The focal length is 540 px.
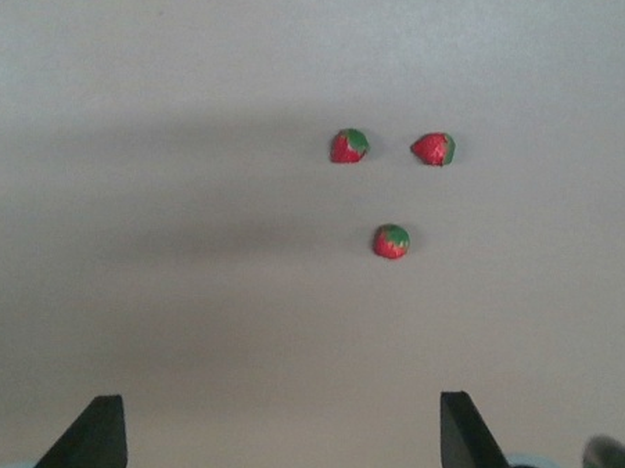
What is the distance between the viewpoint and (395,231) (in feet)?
1.69

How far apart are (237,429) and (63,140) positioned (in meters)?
0.36

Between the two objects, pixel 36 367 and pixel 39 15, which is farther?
pixel 36 367

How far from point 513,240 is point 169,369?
0.38 m

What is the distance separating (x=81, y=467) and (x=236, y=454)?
1.747 feet

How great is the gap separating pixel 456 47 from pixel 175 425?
495 mm

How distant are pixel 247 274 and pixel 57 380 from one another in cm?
25.0

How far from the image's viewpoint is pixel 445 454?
0.15m

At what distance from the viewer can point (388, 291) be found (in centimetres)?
54.8

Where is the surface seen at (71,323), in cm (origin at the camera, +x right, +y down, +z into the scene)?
(-25.6, 9.4, 57.6)

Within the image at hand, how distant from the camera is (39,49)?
48.9 centimetres

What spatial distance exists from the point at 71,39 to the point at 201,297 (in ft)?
0.91

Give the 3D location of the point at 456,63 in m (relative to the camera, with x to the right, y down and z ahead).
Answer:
(0.131, -0.155, 0.476)

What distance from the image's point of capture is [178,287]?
0.56 metres

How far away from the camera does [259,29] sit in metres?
0.47

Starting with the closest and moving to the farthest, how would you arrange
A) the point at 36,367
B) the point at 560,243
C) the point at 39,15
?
the point at 39,15 → the point at 560,243 → the point at 36,367

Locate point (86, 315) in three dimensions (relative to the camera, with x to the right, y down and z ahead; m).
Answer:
(-0.238, 0.085, 0.572)

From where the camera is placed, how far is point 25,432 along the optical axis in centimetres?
62.4

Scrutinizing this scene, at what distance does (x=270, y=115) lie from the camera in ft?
1.64

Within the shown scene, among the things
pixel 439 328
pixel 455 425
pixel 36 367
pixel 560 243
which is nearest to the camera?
pixel 455 425

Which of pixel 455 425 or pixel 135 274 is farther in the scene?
pixel 135 274

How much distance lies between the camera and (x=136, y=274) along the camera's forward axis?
55.5 centimetres
